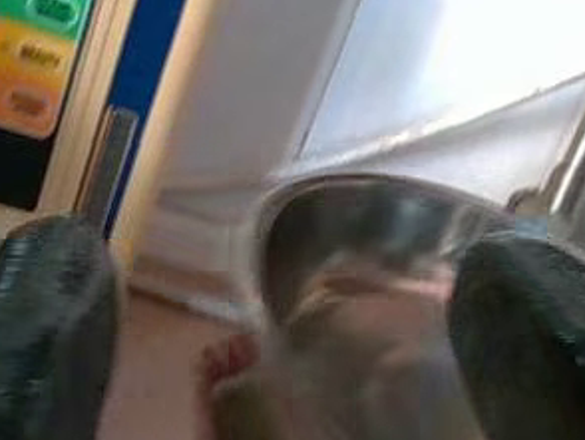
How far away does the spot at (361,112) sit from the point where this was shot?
Close to 51.5 cm.
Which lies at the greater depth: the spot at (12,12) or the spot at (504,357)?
The spot at (12,12), by depth.
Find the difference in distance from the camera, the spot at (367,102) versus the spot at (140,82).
About 19.6 cm.
